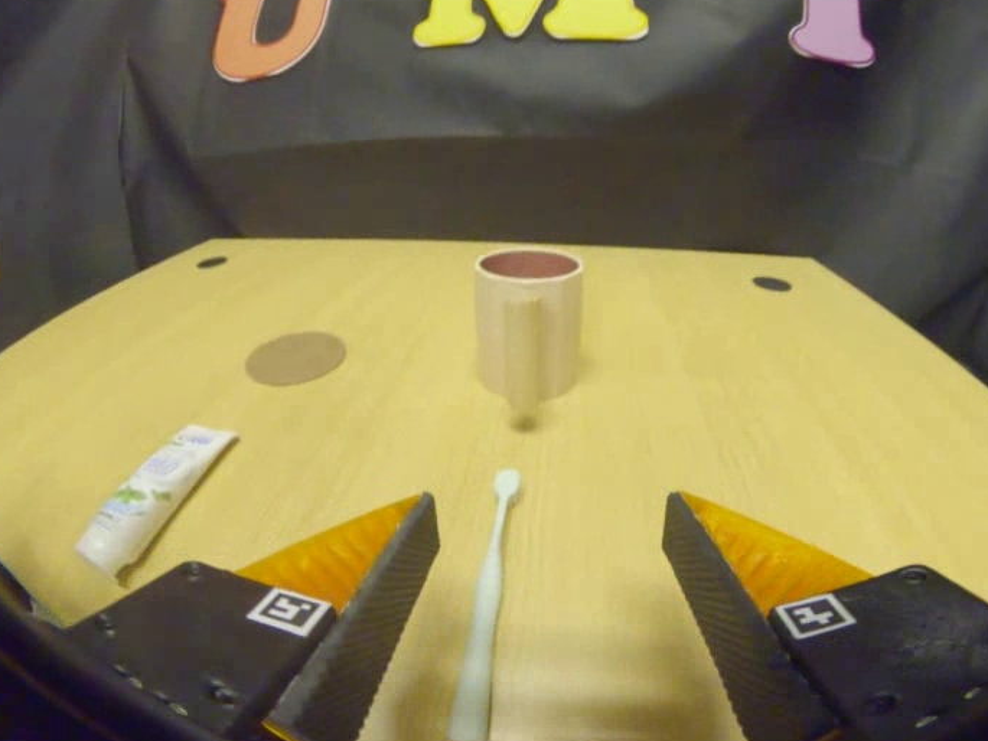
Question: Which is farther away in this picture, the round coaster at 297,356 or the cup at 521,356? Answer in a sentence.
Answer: Of the round coaster at 297,356 and the cup at 521,356, the more distant from the viewpoint is the round coaster.

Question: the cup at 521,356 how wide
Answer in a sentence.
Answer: The width across the cup at 521,356 works out to 7.0 cm.

